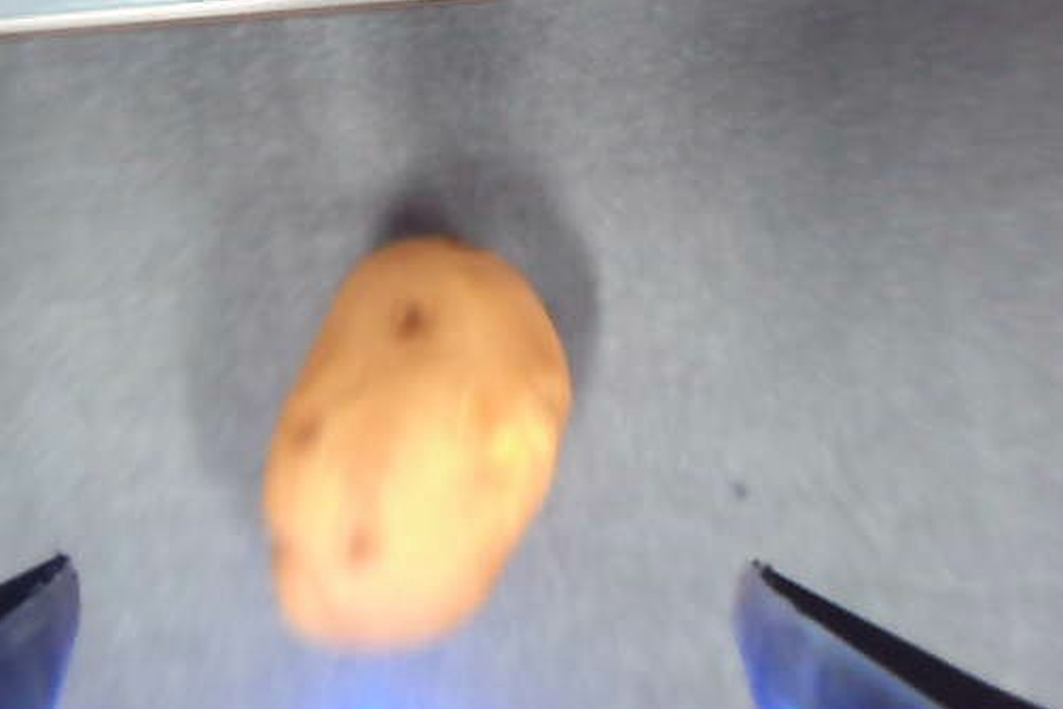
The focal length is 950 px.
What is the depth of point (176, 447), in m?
0.26
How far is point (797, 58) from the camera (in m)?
0.22
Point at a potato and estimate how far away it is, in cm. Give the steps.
Location: (422, 420)
Edge pixels: (323, 642), (504, 261)
Span in the image = √((504 - 323)² + (642 - 261)²) = 422 px
Physical span ≈ 9.3 cm
Distance = focal length × physical span / span in the image = 950 × 9.3 / 422 = 20.9 cm
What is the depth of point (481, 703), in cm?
25.9
